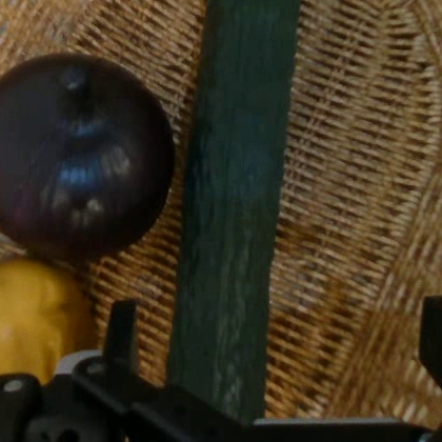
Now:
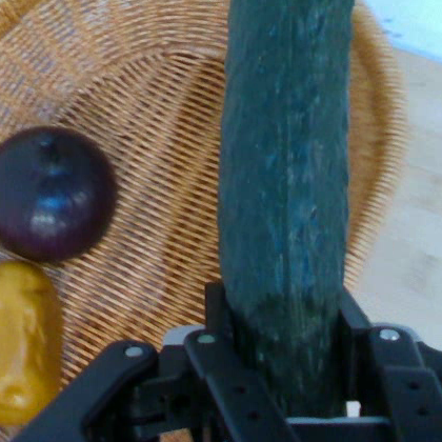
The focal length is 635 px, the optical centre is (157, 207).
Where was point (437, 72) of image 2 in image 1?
out of view
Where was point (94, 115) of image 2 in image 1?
[127, 35]
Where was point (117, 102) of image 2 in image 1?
[160, 16]
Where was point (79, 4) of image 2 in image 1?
out of view
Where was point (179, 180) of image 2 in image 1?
hidden
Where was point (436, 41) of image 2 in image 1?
out of view
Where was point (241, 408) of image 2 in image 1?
on the gripper
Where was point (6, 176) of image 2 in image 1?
[11, 135]
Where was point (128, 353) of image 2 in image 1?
on the gripper
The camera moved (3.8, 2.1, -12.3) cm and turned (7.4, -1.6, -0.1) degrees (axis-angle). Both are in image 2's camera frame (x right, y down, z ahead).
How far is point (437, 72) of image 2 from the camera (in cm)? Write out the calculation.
Match in image 1: out of view, so can't triangulate
Depth by eye: about 40.7 cm
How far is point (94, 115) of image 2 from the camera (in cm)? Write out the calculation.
Match in image 1: (127, 35)
Lens distortion: small
With the camera's turn undone = (127, 35) rotated by (-7.4, 1.6, 0.1) degrees = (146, 121)
Shift in x = 146 - 94 = 52 px
Pixels from centre = 146 - 157 = -11 px
Depth = (focal length * move right - pixels from centre * move ahead) / shift = (635 * 3.8 - (-11) * (-12.3)) / 52 = (2413 - 135.3) / 52 = 2277.7 / 52 = 43.8 cm
